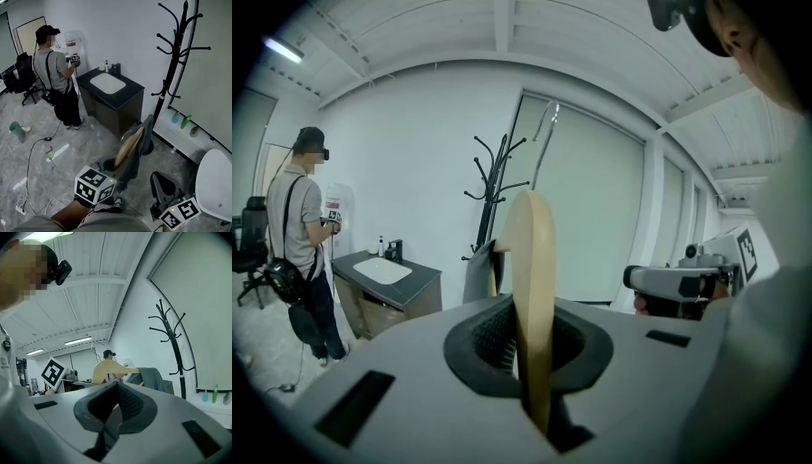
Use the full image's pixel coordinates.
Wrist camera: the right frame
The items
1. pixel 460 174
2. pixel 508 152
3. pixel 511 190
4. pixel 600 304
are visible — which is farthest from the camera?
pixel 600 304

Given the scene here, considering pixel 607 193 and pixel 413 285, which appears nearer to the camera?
pixel 413 285

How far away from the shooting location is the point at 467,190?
0.961 m

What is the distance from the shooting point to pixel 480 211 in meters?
0.987

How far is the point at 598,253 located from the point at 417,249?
66.13 inches

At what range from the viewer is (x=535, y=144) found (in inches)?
43.98

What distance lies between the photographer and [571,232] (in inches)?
48.16

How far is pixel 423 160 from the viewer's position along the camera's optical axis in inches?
35.27

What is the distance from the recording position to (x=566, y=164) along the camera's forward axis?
3.800 feet

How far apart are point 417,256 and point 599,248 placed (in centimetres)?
169.2

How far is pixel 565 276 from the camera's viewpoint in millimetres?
1267

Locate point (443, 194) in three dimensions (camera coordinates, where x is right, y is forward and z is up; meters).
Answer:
(-0.606, 0.947, 0.269)

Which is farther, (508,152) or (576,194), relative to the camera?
(576,194)

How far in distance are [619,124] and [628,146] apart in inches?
11.16

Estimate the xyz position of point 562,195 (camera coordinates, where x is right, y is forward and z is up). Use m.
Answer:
(0.364, 1.182, 0.307)

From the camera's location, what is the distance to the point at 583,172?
118.1 centimetres

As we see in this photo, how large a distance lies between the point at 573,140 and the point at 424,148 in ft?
4.375
